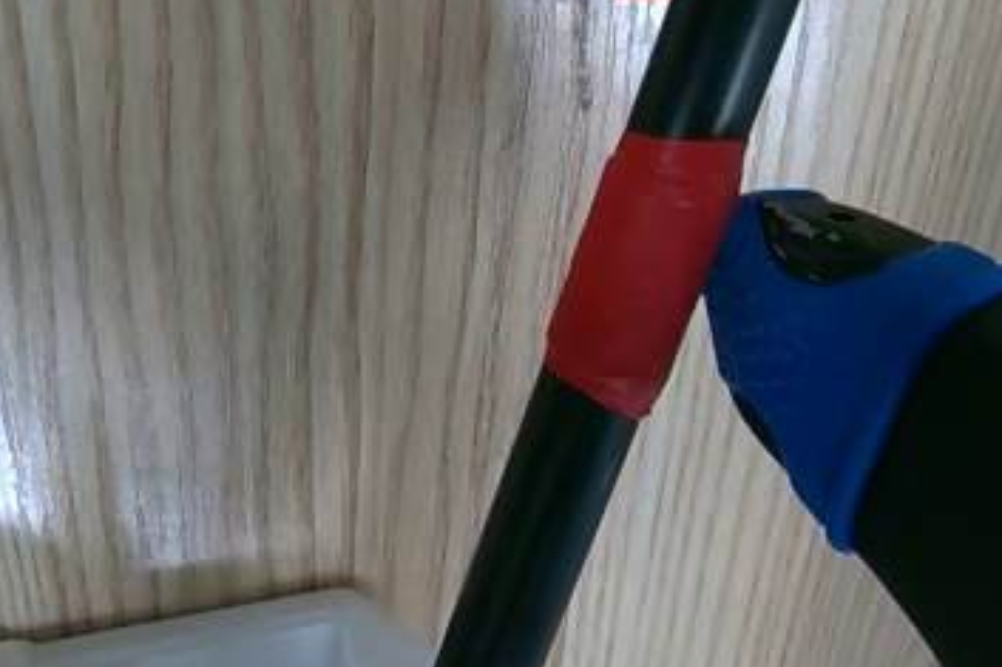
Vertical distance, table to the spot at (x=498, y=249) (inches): 0.0
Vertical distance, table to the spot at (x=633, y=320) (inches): 1.6
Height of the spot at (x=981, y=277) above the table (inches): 2.4
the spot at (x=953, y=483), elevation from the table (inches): 2.7
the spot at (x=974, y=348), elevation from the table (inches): 2.6
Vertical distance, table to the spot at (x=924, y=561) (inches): 2.7
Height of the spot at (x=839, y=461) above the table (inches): 2.3
